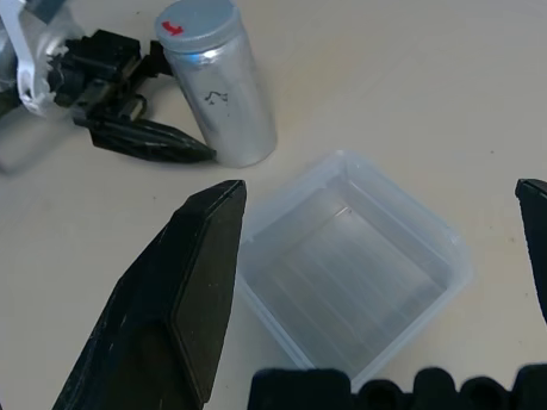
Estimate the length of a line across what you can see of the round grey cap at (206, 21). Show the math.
Actual size ≈ 5.1 cm
Edges: (156, 34), (239, 13)
Size in pixels = √((239 - 156)² + (34 - 13)²) = 86 px
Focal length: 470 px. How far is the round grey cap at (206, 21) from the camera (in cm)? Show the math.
Distance from the camera = focal length × actual size / size in pixels = 470 × 5.1 / 86 = 27.9 cm
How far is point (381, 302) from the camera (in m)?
0.278
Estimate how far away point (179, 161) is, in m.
0.345
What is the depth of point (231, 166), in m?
0.361
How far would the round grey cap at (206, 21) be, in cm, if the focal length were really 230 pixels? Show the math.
Distance from the camera = focal length × actual size / size in pixels = 230 × 5.1 / 86 = 13.6 cm
